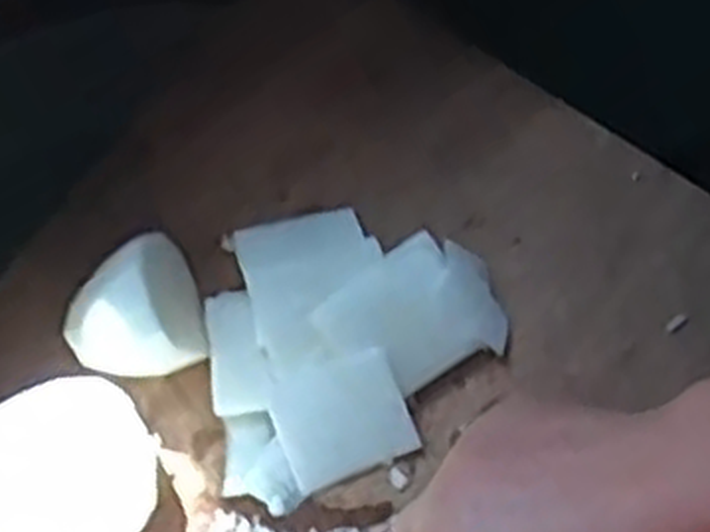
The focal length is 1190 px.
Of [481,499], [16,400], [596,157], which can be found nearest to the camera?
[481,499]

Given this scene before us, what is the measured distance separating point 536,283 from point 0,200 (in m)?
0.282

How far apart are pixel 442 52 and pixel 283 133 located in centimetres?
8.7

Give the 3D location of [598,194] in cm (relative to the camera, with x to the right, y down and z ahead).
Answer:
(11.0, -3.2, 53.0)

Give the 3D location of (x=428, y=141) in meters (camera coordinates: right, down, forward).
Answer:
(0.034, -0.058, 0.549)

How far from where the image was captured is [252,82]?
1.831 ft

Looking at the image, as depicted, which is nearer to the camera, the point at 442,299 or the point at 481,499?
the point at 481,499

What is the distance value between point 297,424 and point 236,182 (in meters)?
0.120

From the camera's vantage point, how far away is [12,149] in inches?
24.68

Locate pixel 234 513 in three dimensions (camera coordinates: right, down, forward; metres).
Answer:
(-0.049, 0.101, 0.500)

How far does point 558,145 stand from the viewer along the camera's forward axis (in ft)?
1.769

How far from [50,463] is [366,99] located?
0.689ft

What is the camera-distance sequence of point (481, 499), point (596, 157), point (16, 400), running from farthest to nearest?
point (596, 157)
point (16, 400)
point (481, 499)

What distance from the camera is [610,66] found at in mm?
1283

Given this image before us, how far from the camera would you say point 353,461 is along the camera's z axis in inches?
19.53

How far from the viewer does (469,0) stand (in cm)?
135.1

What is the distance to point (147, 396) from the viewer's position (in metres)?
0.522

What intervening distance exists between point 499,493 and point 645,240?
19.5cm

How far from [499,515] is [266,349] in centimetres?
16.6

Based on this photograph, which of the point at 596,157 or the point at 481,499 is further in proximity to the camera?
the point at 596,157

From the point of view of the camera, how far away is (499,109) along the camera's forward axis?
548 mm

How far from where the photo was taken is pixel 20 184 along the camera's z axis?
2.068 ft
